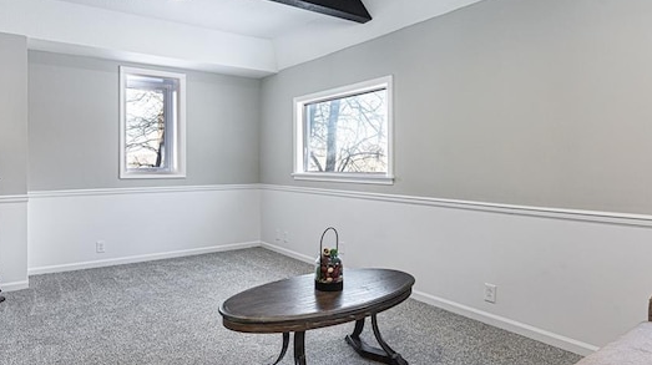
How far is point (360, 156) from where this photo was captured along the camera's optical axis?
14.9 ft

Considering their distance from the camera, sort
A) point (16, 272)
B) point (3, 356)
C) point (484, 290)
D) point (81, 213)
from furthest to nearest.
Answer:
point (81, 213)
point (16, 272)
point (484, 290)
point (3, 356)

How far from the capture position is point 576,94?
8.96 feet

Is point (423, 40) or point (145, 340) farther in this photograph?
point (423, 40)

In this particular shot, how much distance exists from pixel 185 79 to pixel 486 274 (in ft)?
13.2

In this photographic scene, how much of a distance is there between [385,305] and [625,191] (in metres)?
1.51

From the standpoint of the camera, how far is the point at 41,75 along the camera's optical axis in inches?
170

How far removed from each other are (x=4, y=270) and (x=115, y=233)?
117cm

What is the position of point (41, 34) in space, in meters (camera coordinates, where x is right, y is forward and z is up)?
(-2.63, 3.91, 1.37)

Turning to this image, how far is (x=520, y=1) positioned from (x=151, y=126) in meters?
4.12

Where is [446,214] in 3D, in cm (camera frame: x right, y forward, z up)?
(95, 352, -25)

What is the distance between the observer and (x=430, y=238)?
3646 millimetres

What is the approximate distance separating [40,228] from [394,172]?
361 centimetres

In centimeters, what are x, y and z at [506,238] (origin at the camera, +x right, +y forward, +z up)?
(125, 311, -39)

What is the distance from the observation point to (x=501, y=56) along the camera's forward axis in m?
3.12

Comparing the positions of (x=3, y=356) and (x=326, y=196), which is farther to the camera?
(x=326, y=196)

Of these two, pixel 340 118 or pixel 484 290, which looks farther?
pixel 340 118

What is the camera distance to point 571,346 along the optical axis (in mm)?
2774

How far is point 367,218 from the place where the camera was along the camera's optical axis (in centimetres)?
428

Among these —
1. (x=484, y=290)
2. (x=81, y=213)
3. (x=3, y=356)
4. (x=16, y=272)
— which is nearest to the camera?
(x=3, y=356)

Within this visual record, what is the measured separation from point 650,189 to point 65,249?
499 cm

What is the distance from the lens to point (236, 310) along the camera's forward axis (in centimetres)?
206

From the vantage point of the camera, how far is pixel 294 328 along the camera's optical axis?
2.01m
